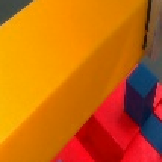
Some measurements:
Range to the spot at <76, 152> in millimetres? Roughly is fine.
317
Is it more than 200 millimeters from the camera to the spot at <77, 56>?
no
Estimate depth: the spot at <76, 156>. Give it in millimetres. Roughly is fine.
314
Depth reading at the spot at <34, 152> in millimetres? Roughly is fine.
115
